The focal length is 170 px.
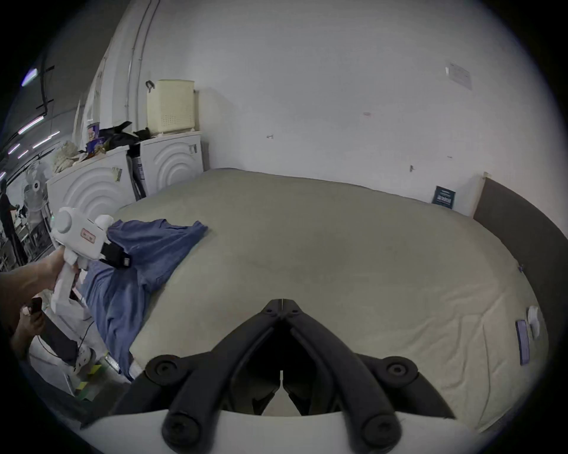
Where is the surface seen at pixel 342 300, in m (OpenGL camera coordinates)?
(0.107, -0.134, -0.279)

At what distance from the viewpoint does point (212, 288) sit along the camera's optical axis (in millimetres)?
295

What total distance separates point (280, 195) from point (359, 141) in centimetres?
62.9

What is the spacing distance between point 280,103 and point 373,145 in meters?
0.662

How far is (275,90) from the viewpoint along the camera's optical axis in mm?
898

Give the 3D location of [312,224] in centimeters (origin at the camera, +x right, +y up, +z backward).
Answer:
(8.7, 0.9, -51.3)

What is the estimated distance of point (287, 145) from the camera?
3.481 feet

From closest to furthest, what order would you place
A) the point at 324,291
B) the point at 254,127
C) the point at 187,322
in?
1. the point at 187,322
2. the point at 324,291
3. the point at 254,127

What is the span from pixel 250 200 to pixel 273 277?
41.9 centimetres

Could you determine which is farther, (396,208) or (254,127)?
(254,127)

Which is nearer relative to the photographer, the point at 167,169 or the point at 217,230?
the point at 217,230

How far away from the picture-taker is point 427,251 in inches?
15.32

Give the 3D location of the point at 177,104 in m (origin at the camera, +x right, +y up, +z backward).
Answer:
(-0.844, 0.976, -0.926)

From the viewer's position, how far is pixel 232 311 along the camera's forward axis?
0.258 meters

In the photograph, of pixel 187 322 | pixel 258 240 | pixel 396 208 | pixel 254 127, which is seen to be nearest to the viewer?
pixel 187 322

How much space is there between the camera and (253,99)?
0.976 metres

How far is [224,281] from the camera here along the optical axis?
313mm

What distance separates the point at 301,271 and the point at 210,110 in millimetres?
1501

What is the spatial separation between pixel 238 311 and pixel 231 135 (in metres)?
1.320

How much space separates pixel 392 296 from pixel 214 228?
48.9 centimetres

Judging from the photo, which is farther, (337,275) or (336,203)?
(336,203)

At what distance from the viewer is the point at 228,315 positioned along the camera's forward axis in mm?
249

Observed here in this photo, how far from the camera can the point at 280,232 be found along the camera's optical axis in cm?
46.8
